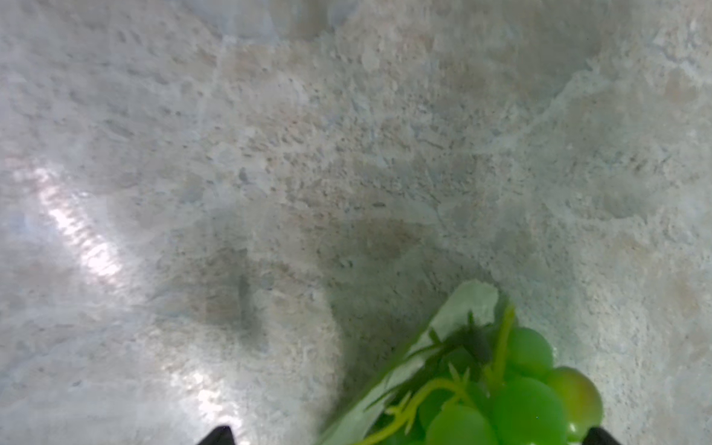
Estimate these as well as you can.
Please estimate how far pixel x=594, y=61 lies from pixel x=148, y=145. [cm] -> 12.5 cm
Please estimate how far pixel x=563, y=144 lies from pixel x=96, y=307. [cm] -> 13.6 cm
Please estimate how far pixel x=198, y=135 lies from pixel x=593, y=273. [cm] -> 13.1 cm
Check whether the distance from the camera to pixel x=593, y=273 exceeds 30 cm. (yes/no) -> No
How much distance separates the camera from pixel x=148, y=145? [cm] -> 10.2 cm
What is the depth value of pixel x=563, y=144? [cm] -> 12.0 cm
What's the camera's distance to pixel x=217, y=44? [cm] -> 9.9 cm
